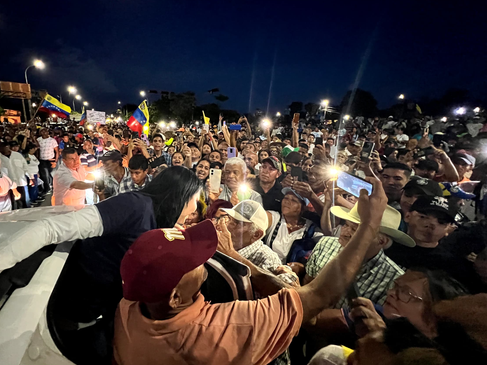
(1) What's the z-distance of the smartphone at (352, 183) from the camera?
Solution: about 116.6 centimeters
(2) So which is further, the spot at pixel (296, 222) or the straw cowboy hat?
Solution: the spot at pixel (296, 222)
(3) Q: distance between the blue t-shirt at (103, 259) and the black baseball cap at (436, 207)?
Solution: about 138.1 centimeters
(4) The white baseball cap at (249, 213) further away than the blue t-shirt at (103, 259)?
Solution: yes
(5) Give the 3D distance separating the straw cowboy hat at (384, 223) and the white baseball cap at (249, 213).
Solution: about 53.3 centimeters
